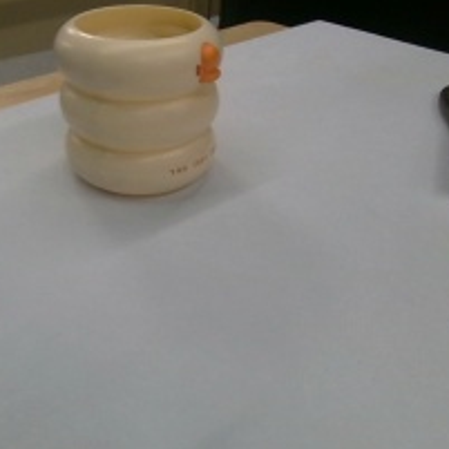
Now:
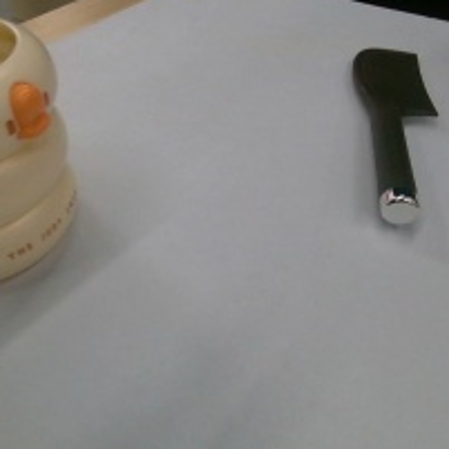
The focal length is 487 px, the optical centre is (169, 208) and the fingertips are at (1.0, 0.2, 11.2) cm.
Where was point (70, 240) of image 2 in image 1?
[207, 178]
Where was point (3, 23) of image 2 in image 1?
[187, 13]
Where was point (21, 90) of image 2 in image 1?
[207, 48]
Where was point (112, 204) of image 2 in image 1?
[238, 162]
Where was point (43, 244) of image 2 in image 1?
[194, 170]
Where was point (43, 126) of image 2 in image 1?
[215, 76]
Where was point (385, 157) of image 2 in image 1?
out of view
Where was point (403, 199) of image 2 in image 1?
out of view
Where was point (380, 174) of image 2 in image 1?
out of view
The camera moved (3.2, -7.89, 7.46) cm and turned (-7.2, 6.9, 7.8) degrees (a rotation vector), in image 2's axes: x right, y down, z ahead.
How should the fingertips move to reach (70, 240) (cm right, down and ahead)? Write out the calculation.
Match in image 1: (207, 178)
Lens distortion: small
Without the rotation = (207, 178) rotated by (7.2, -6.9, -7.8) degrees = (140, 115)
Shift in y = 115 - 240 = -125 px
Pixels from centre = 115 - 208 = -93 px
Depth = (focal length × move down - pixels from centre × move ahead) / shift = (487 × (-7.89) - (-93) × 7.46) / (-125) = (-3842.43 - (-693.78)) / (-125) = -3148.65 / (-125) = 25.2 cm
Right of the camera = (x - centre x) × depth / focal length = (70 - 169) × 25.2 / 487 = -5.1 cm
Down from the camera = (y - centre y) × depth / focal length = (240 - 208) × 25.2 / 487 = 1.7 cm
From the fingertips = (right, down, depth) - fingertips = (-5.1, 1.7, 25.2) - (1.0, 0.2, 11.2) = (-6.1, 1.5, 14.0) cm
Would closing now pinch that exact spot? no
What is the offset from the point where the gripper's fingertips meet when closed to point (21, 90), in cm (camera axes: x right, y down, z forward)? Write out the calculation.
Match in image 1: (207, 48)
Lens distortion: small
Without the rotation = (207, 48) rotated by (7.2, -6.9, -7.8) degrees = (121, -23)
Shift in y = -23 - 90 = -113 px
Pixels from centre = -23 - 208 = -231 px
Depth = (focal length × move down - pixels from centre × move ahead) / shift = (487 × (-7.89) - (-231) × 7.46) / (-113) = (-3842.43 - (-1723.26)) / (-113) = -2119.17 / (-113) = 18.8 cm
Right of the camera = (x - centre x) × depth / focal length = (21 - 169) × 18.8 / 487 = -5.7 cm
Down from the camera = (y - centre y) × depth / focal length = (90 - 208) × 18.8 / 487 = -4.6 cm
From the fingertips = (right, down, depth) - fingertips = (-5.7, -4.6, 18.8) - (1.0, 0.2, 11.2) = (-6.7, -4.8, 7.6) cm
Would closing now pinch that exact spot? no
